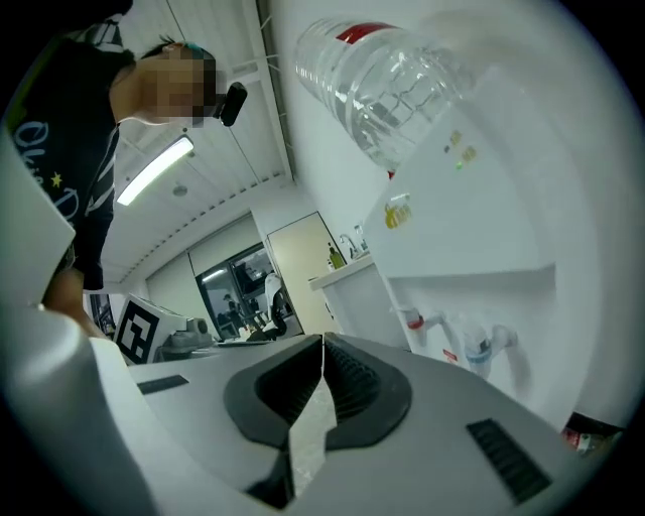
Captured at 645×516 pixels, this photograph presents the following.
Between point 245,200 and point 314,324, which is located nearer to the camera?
point 314,324

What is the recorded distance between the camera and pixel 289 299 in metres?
2.013

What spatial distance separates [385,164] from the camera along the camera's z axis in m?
0.226

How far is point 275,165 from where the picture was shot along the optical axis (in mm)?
2428

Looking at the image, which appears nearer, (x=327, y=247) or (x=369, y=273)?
(x=369, y=273)

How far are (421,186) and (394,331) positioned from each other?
82.4cm

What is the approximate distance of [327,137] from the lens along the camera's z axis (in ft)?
2.995

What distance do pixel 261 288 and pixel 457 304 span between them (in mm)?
2934

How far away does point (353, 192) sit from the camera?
39.03 inches

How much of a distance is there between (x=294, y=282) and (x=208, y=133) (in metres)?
2.238

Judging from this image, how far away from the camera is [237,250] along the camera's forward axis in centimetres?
271.5

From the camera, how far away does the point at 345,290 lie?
0.721m

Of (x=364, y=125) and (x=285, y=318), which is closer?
(x=364, y=125)

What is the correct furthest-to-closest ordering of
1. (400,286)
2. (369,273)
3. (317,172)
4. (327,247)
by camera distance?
(327,247)
(317,172)
(369,273)
(400,286)

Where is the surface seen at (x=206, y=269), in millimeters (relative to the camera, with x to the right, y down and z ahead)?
(-2346, 251, 2605)

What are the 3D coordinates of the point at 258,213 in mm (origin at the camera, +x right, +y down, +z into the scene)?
(-1174, -794, 2577)

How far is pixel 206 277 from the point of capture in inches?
102.99

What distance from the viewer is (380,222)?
0.655 ft

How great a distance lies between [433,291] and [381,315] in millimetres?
615

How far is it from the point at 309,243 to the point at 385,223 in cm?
203.1

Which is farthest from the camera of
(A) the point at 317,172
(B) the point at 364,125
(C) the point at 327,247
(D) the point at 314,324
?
(C) the point at 327,247

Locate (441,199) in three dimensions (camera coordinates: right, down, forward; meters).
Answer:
(0.085, -0.042, 0.090)

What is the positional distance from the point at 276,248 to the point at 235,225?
1.332 m
